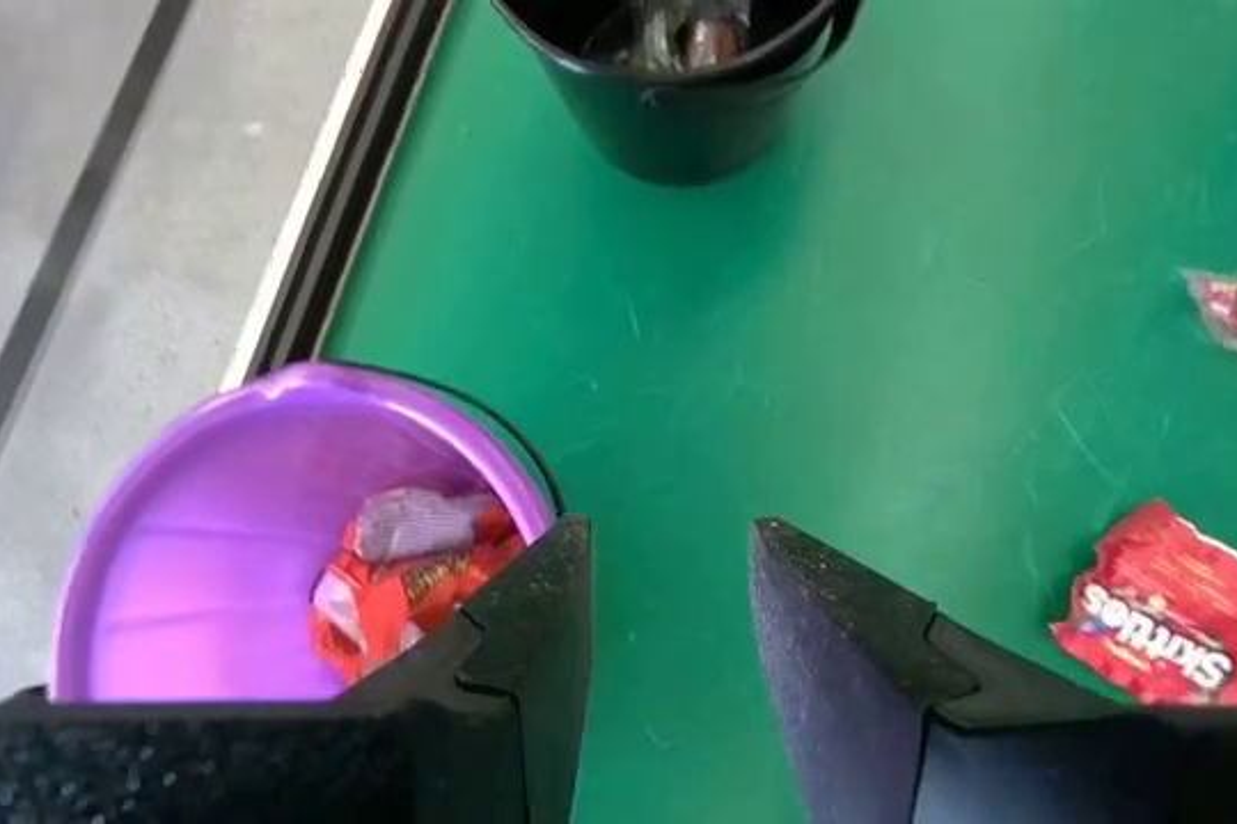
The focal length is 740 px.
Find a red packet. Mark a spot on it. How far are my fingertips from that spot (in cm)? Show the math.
Where the fingertips would meet: pixel (675, 548), depth ≈ 11.0 cm
Red packet: pixel (1183, 626), depth ≈ 29.1 cm
Forward = object depth − fingertip depth = 29.1 − 11.0 = 18.1 cm
Right of the fingertips ≈ 21.9 cm
Down from the fingertips ≈ 6.3 cm
Total distance = √(forward² + right² + down²) = √(18.1² + 21.9² + 6.3²) = 29.1 cm
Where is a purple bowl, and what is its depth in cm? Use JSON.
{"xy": [225, 511], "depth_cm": 26.8}
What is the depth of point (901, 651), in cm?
6.7
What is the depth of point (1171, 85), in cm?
33.2
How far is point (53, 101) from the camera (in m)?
1.459
